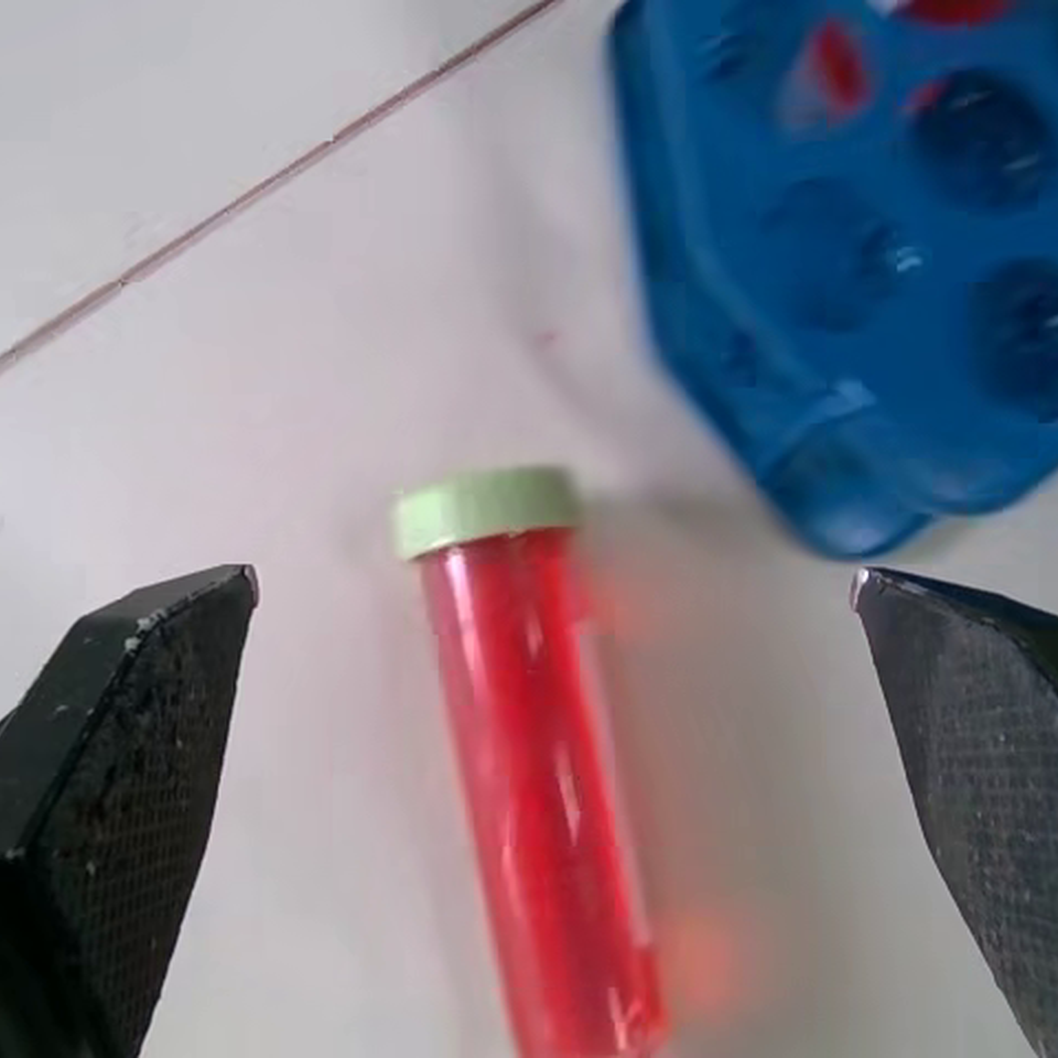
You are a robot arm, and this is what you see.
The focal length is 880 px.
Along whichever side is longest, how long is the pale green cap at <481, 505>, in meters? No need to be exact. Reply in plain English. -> At full length, the pale green cap at <481, 505> measures close to 0.04 m.
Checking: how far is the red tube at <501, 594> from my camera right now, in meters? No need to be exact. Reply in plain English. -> Seen from the camera, the red tube at <501, 594> lies at a depth of 0.16 m.
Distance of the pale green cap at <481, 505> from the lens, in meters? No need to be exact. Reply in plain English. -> The estimated depth of the pale green cap at <481, 505> from the camera is 0.16 m.
